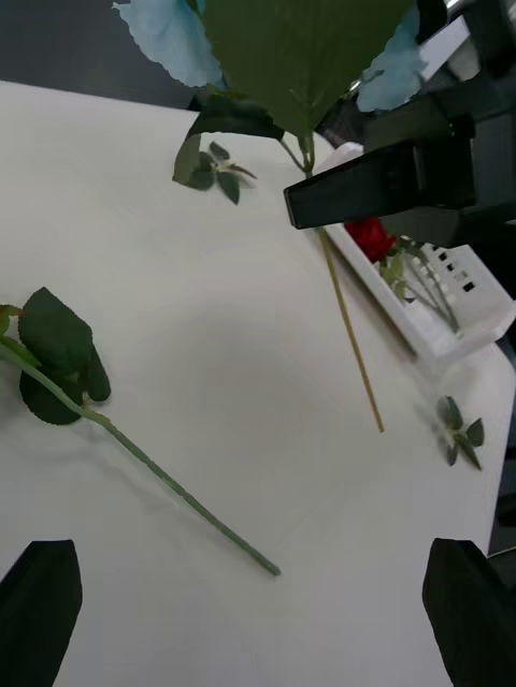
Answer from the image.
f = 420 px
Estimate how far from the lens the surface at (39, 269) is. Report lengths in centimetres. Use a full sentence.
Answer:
The camera is separated from the surface at (39, 269) by 33.4 cm.
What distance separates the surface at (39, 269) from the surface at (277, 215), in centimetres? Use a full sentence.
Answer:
The surface at (39, 269) and the surface at (277, 215) are 39.0 cm apart.
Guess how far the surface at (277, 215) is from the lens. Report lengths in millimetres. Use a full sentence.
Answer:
The camera is separated from the surface at (277, 215) by 637 mm.
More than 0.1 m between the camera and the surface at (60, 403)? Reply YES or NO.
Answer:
YES
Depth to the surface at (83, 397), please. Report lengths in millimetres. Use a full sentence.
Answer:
Looking through the camera, the surface at (83, 397) is about 298 mm away.
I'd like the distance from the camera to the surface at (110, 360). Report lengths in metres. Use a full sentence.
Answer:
The surface at (110, 360) lies at roughly 0.329 m from the camera.
